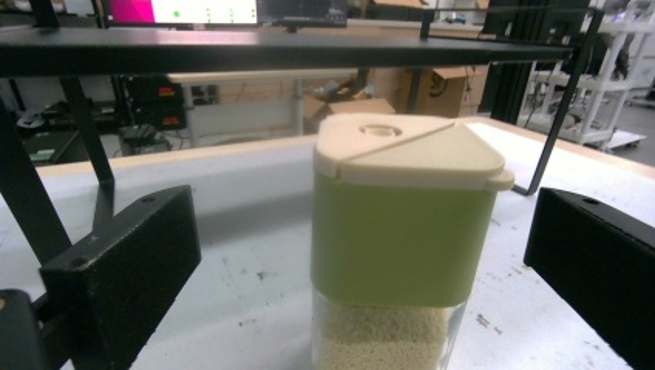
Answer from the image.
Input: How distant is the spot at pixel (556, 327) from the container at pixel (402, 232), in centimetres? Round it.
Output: approx. 17 centimetres
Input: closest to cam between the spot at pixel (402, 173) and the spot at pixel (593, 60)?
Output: the spot at pixel (402, 173)
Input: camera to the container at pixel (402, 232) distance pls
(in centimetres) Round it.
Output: approx. 10 centimetres
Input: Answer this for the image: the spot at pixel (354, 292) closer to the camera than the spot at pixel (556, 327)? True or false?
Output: true
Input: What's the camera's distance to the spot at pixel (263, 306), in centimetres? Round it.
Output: approx. 21 centimetres
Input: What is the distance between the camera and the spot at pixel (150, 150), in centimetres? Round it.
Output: approx. 142 centimetres
